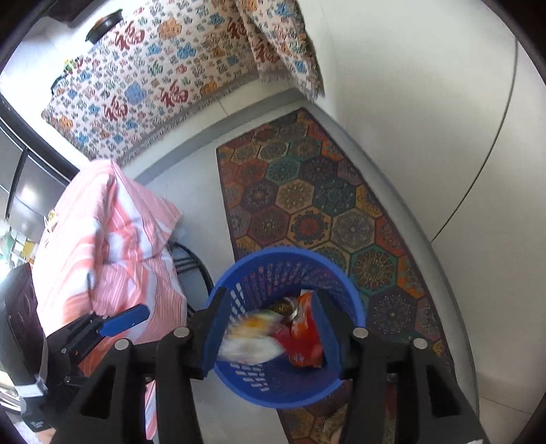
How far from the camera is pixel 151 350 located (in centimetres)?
6.6

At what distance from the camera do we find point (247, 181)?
74.2 cm

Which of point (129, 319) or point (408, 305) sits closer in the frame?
point (129, 319)

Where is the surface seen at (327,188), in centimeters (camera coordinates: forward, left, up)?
(61.2, -18.1, 14.6)

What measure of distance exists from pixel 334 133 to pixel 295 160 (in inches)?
7.92

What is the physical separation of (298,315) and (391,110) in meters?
0.454

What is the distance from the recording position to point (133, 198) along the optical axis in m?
0.372

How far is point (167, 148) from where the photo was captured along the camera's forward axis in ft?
2.842

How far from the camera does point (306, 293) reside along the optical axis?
45.3 cm

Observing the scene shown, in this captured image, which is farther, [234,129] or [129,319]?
[234,129]

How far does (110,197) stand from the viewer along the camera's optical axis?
30.4cm

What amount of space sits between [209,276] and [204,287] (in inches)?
1.57

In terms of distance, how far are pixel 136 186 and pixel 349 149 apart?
0.674 meters

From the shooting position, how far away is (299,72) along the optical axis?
19.66 inches

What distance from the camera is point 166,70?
535 millimetres

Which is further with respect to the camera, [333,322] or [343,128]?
[343,128]

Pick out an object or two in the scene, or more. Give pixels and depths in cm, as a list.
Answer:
- patterned hanging cloth [171,79]: 57.6 cm
- red wrapper [303,337]: 39.0 cm

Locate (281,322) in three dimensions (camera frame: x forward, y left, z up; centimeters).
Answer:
(43.0, -2.8, -18.9)
